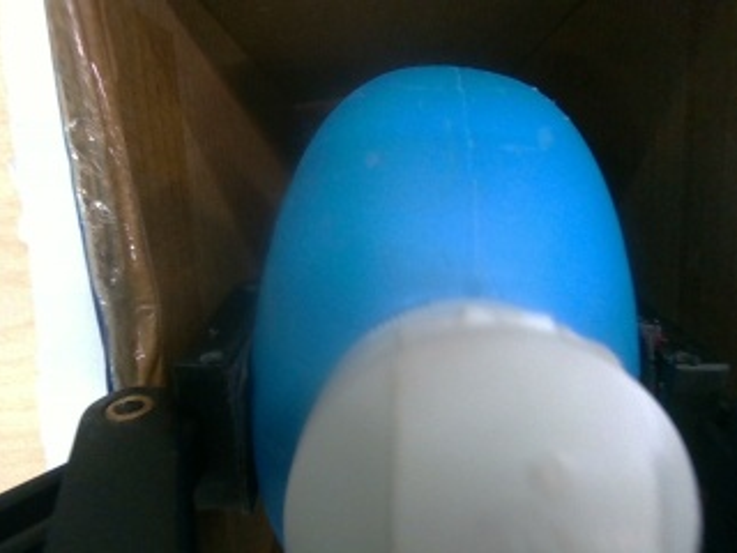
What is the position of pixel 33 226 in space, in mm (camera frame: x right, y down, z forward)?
(-154, -23, 228)

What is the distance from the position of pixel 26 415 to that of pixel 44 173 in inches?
4.84

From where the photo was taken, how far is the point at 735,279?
7.1 cm

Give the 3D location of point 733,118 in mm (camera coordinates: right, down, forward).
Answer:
(60, -26, 81)

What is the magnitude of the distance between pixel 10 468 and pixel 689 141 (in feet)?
1.046

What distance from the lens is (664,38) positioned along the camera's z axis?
0.313 feet

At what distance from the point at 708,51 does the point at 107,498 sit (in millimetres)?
114

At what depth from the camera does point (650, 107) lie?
0.294 feet

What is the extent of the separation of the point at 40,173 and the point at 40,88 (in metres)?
0.038

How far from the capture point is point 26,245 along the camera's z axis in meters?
0.241

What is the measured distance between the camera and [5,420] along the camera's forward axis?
0.253 meters

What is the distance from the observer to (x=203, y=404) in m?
0.073

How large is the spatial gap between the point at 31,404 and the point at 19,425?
0.043ft

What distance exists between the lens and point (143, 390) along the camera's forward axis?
7.3 centimetres

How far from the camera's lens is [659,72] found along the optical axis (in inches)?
3.78

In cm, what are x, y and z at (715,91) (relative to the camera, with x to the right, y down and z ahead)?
(6.0, -3.2, 8.5)

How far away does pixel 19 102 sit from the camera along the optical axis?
0.738 feet
